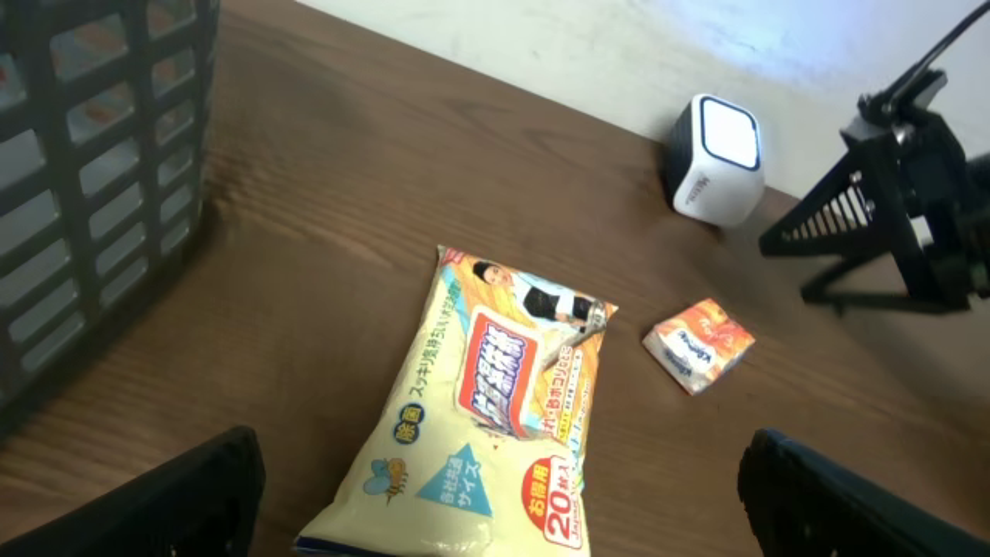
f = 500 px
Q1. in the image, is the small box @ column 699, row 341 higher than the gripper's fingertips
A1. yes

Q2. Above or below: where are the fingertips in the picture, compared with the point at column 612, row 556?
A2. above

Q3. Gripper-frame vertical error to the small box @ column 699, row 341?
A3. 12.9 centimetres down

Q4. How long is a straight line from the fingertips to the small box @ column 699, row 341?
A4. 30.7 centimetres

